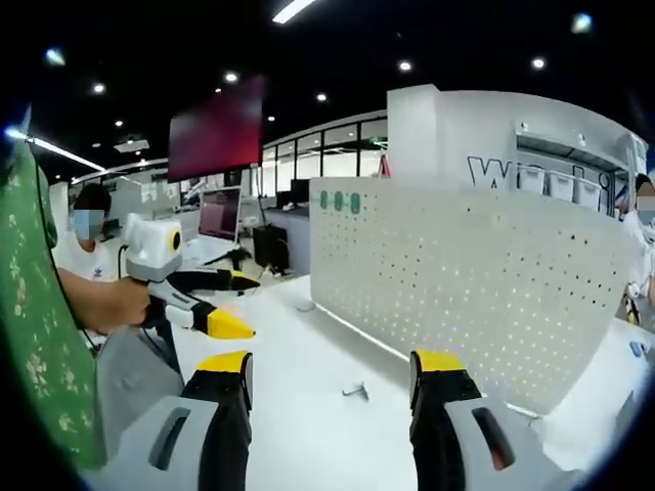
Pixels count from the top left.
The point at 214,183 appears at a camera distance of 4.0 m.
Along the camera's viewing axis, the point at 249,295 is 0.7 m out.
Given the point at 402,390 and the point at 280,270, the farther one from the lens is the point at 280,270.
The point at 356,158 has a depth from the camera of 3.9 m.
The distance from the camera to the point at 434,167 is 2.2 m.
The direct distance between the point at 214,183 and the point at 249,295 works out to 4.3 m.
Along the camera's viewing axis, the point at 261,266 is 2.9 m out.
